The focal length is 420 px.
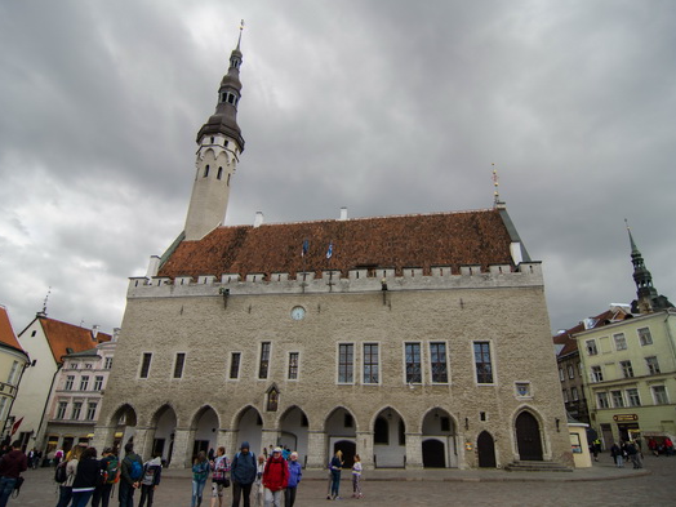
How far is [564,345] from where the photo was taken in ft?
138

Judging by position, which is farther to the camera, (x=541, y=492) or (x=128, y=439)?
(x=128, y=439)

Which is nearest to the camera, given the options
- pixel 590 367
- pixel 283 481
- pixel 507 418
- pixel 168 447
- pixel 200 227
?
pixel 283 481

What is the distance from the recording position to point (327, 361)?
20875mm

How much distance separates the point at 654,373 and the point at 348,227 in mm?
24266

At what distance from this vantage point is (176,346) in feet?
74.9

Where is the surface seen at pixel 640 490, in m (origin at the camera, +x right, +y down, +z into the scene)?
(8.46, 6.64, 11.75)

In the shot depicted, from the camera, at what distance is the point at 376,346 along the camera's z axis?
20806mm

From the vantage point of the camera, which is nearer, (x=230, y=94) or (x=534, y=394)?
(x=534, y=394)

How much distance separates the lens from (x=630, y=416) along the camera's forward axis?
30844 millimetres

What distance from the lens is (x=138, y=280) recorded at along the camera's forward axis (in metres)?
24.9

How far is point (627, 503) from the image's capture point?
9.76 metres

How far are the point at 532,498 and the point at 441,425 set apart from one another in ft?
30.0

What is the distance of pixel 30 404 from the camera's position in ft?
106

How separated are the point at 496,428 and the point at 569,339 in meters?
27.6

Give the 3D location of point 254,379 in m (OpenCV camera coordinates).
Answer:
(-4.19, 6.36, 21.17)

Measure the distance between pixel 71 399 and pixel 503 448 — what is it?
3099 cm

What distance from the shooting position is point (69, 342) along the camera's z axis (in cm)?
3606

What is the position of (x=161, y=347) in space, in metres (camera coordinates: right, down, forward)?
(-9.60, 5.14, 22.96)

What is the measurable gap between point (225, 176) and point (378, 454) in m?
20.8

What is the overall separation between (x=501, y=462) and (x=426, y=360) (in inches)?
202

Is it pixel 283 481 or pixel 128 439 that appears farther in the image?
pixel 128 439

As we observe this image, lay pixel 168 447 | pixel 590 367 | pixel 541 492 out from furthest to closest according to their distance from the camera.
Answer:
pixel 590 367 → pixel 168 447 → pixel 541 492
